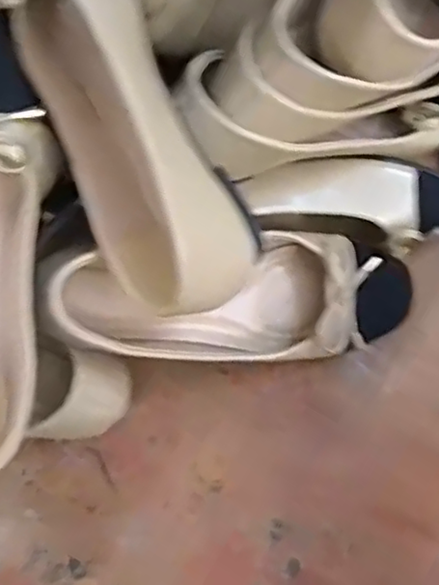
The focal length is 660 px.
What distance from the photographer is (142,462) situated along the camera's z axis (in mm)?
458

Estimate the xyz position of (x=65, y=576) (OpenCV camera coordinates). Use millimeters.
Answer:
(-93, 177, 443)

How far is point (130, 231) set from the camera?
0.383 m

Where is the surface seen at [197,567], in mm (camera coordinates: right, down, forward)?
(-11, 175, 439)

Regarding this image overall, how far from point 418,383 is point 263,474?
0.395 feet

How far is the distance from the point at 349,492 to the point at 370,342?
10.1 cm

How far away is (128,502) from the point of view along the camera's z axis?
1.491 feet

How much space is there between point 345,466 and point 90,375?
0.572 ft

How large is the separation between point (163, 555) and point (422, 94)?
341 millimetres

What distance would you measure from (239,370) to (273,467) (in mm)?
70

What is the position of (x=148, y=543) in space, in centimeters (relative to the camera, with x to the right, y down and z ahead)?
(-4.3, 16.1, 44.6)

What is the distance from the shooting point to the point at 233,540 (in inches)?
17.34

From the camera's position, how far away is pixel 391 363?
1.467 feet

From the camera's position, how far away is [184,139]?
1.082 ft

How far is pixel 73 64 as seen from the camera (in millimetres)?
366

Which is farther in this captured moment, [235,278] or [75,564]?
[75,564]

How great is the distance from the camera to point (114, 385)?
0.436 m

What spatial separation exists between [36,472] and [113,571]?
82 mm

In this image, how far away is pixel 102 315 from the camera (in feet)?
1.344
